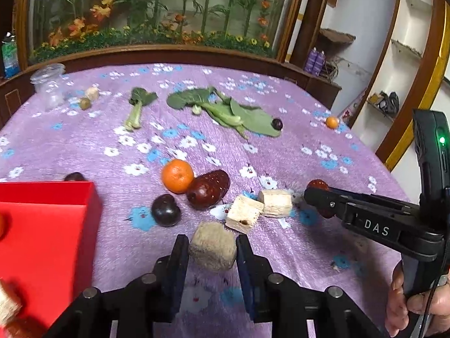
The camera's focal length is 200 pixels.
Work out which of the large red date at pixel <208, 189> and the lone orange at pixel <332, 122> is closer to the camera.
large red date

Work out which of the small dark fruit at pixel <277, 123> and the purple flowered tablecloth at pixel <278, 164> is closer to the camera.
purple flowered tablecloth

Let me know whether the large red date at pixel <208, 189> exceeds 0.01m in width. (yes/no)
Yes

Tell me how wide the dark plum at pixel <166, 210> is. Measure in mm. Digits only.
24

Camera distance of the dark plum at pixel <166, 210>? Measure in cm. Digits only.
16.6

